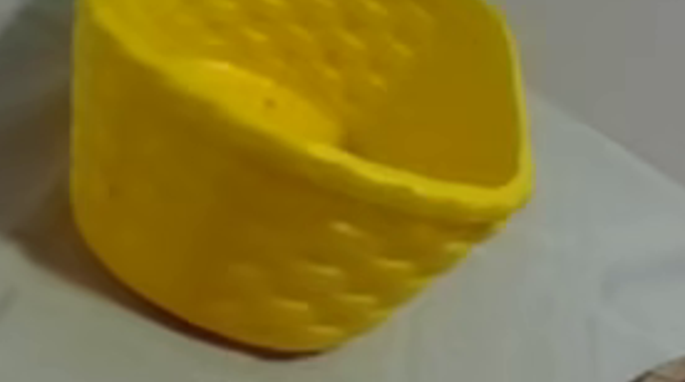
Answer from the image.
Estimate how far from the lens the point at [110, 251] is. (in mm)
365 millimetres.
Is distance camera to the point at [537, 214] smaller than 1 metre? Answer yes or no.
Yes.
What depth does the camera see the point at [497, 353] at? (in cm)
46.4 centimetres.
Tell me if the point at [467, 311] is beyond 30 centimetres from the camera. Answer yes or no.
Yes.
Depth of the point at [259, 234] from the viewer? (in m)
0.335 metres.
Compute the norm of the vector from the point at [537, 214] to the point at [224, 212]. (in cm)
30.0 centimetres.
